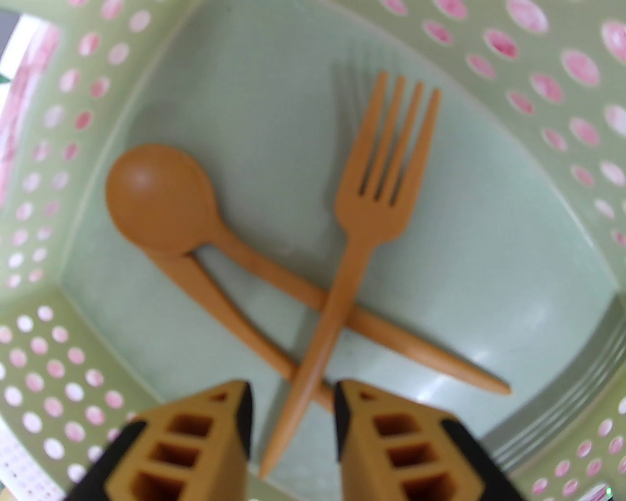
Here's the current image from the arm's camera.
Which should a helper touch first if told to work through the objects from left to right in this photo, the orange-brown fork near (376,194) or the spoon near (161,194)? the spoon
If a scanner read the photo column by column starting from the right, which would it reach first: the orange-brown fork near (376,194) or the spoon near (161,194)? the orange-brown fork
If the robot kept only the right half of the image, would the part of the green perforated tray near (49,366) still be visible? no
